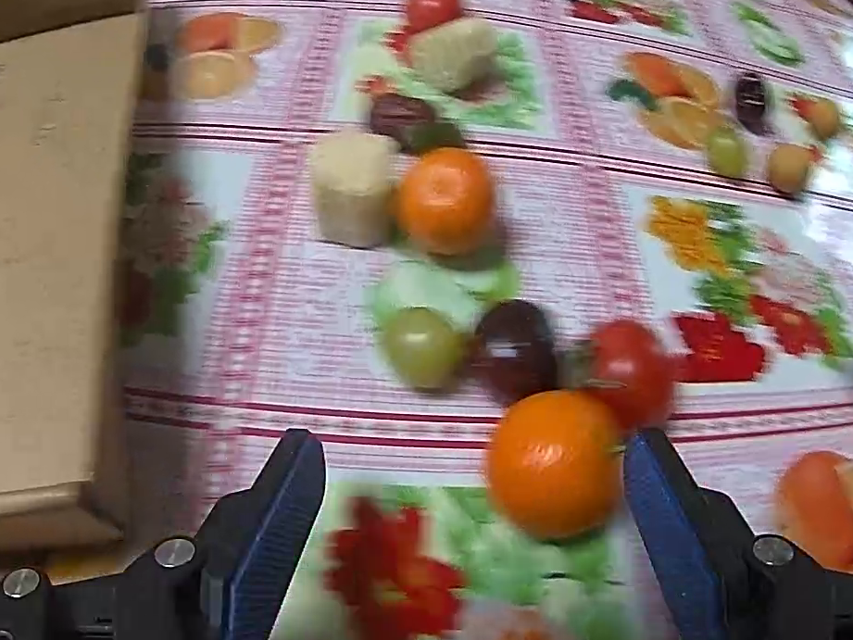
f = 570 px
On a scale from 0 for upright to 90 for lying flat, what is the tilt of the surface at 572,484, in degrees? 55
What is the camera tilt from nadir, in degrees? 32
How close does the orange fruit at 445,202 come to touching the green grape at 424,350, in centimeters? 2.7
